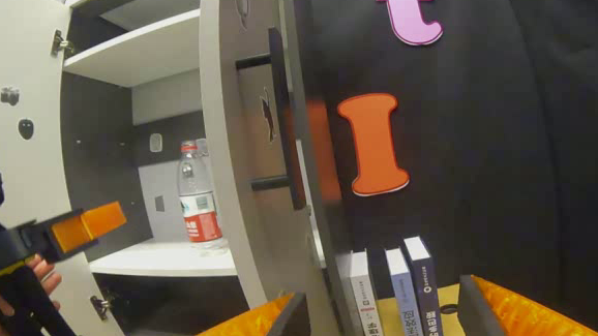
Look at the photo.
### Let me know the depth of point (355, 209). Use cm.
83.6 cm

### Where along the depth axis is point (240, 213), counting from the camera? Use cm.
22.3 cm

### Checking: how far is point (517, 18) from my camera right now? Use cm.
72.6 cm

### Is point (230, 49) farther from the camera than point (525, 209)? True or false?
false

### camera to point (466, 38) distance pls
Use cm.
75.0 cm

### Could you work out the distance between point (466, 38) and point (240, 213)? Use cm.
83.5 cm

### What's the distance to point (320, 13) from the camera position? Use cm.
82.2 cm

